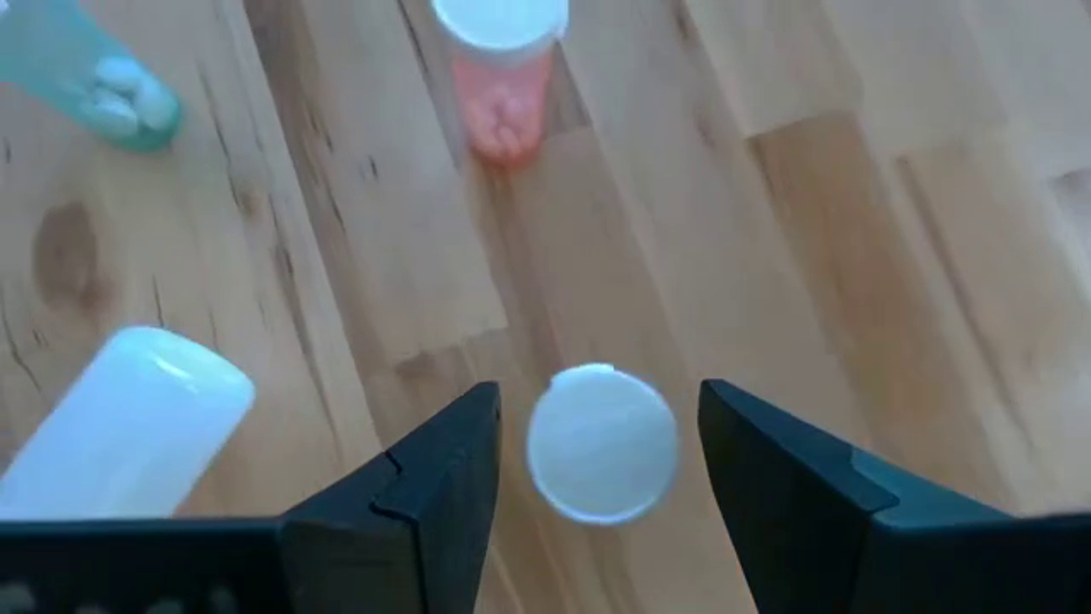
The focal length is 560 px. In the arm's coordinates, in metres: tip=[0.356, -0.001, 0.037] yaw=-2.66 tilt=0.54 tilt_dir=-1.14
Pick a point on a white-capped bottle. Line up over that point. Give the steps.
White-capped bottle: at (600, 439)
Going straight down, the gripper lands at: (610, 403)
Gap right in the image ≈ -0.004 m
Gap up in the image ≈ -0.006 m
Image right, in the arm's axes = (cos(yaw), sin(yaw)) = (cos(-2.66), sin(-2.66)) = (-0.886, -0.463)
Image up, in the arm's axes = (-sin(yaw), cos(yaw)) = (0.463, -0.886)
Move = gap right × image right + gap up × image up = -0.004 × (-0.886, -0.463) + (-0.006) × (0.463, -0.886) = (0.001, 0.007) m
Goal = tip + move = (0.356, -0.001) + (0.001, 0.007) = (0.357, 0.006) m
Distance to move = √(0.001² + 0.007²) = 0.007 m
Lined up before moving (within 0.02 m)? 0.007 < 0.02, so yes
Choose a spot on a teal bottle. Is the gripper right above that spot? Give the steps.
Teal bottle: at (77, 69)
Going straight down, the gripper lands at: (610, 403)
Gap right in the image ≈ -0.123 m
Gap up in the image ≈ 0.076 m
Image right, in the arm's axes = (cos(yaw), sin(yaw)) = (cos(-2.66), sin(-2.66)) = (-0.886, -0.463)
Image up, in the arm's axes = (-sin(yaw), cos(yaw)) = (0.463, -0.886)
Move = gap right × image right + gap up × image up = -0.123 × (-0.886, -0.463) + 0.076 × (0.463, -0.886) = (0.144, -0.010) m
Goal = tip + move = (0.356, -0.001) + (0.144, -0.010) = (0.500, -0.011) m
Distance to move = √(0.144² + (-0.010)²) = 0.144 m
Lined up (within 0.02 m)? 0.144 ≥ 0.02, so no
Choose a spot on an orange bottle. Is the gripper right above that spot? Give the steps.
Orange bottle: at (500, 69)
Going straight down, the gripper lands at: (610, 403)
Gap right in the image ≈ -0.023 m
Gap up in the image ≈ 0.067 m
Image right, in the arm's axes = (cos(yaw), sin(yaw)) = (cos(-2.66), sin(-2.66)) = (-0.886, -0.463)
Image up, in the arm's axes = (-sin(yaw), cos(yaw)) = (0.463, -0.886)
Move = gap right × image right + gap up × image up = -0.023 × (-0.886, -0.463) + 0.067 × (0.463, -0.886) = (0.051, -0.049) m
Goal = tip + move = (0.356, -0.001) + (0.051, -0.049) = (0.407, -0.050) m
Distance to move = √(0.051² + (-0.049)²) = 0.071 m
Lined up (within 0.02 m)? 0.071 ≥ 0.02, so no
